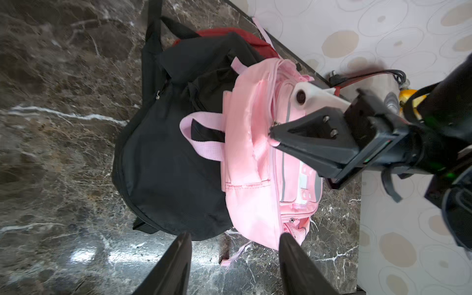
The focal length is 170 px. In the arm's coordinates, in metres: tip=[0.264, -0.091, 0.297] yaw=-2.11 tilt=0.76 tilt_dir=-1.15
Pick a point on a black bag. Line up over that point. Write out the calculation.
Black bag: pixel (166, 181)
Spot straight below the gripper: (173, 193)
Error right in the image ≈ -0.012 m
Error up in the image ≈ 0.020 m
Image right, in the arm's axes = (cos(yaw), sin(yaw)) = (cos(-2.11), sin(-2.11)) = (-0.513, -0.858)
Image up, in the arm's axes = (-sin(yaw), cos(yaw)) = (0.858, -0.513)
Move = error right * image right + error up * image up = -0.012 * (-0.513, -0.858) + 0.020 * (0.858, -0.513) = (0.023, 0.000) m
Target = tip + move = (0.264, -0.091) + (0.023, 0.000) = (0.287, -0.091) m
Length of the move = sqrt(0.023^2 + 0.000^2) = 0.023 m
Lined up before the move (within 0.02 m)? 0.023 >= 0.02, so no
